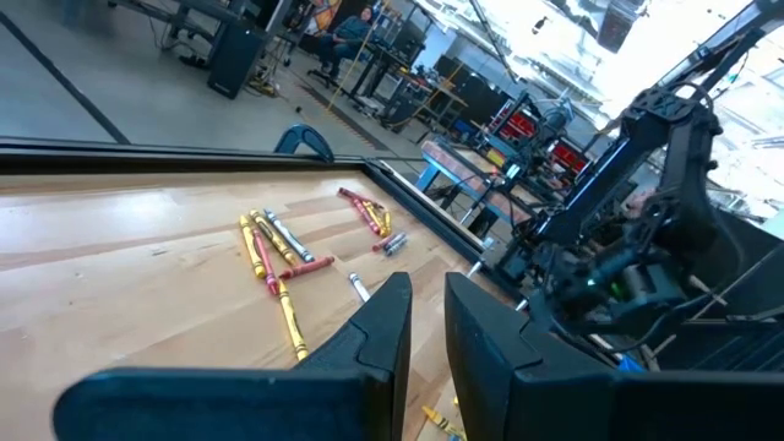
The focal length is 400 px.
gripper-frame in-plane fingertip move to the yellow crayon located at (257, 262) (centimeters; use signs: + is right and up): (-14.3, -11.1)
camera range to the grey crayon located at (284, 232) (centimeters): 45.0
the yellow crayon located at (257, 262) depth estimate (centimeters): 38.3
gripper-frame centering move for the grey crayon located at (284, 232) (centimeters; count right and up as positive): (-13.6, -10.7)
